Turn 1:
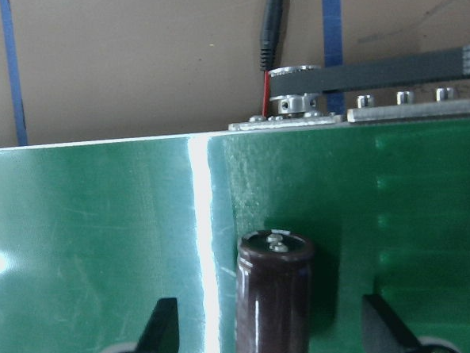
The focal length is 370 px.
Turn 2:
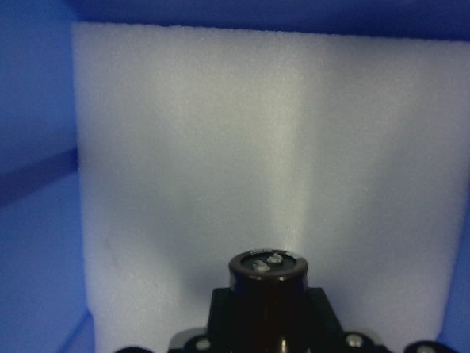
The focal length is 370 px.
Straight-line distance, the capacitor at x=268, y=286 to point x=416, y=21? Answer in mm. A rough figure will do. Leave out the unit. 120
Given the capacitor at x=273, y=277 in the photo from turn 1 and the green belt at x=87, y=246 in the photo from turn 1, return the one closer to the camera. capacitor
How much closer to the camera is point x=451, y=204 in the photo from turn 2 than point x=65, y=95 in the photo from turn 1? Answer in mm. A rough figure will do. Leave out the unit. 99
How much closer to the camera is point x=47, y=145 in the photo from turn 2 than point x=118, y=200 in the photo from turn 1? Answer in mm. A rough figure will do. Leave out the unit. 38
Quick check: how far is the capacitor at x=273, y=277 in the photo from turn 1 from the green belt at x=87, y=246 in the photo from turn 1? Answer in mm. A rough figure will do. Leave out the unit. 115
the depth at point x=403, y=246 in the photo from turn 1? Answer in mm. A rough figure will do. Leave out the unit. 144
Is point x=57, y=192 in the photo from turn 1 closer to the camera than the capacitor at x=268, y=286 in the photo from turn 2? no
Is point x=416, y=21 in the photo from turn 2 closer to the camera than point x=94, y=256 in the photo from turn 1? yes
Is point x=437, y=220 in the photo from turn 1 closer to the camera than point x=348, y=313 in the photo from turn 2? yes
